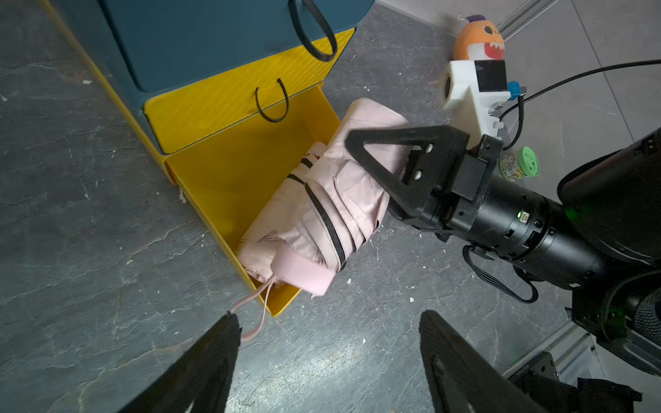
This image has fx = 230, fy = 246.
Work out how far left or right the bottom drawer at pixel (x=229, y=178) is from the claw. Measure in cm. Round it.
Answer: left by 12
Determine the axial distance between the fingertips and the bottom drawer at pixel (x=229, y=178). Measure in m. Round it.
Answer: 0.19
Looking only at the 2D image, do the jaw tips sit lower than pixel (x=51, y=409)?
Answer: no
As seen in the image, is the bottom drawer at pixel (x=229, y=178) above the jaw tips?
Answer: yes
